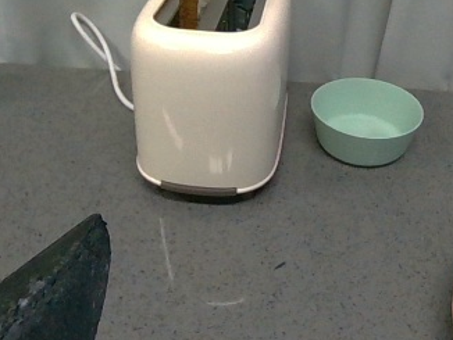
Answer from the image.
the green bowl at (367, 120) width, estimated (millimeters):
113
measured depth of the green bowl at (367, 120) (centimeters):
64
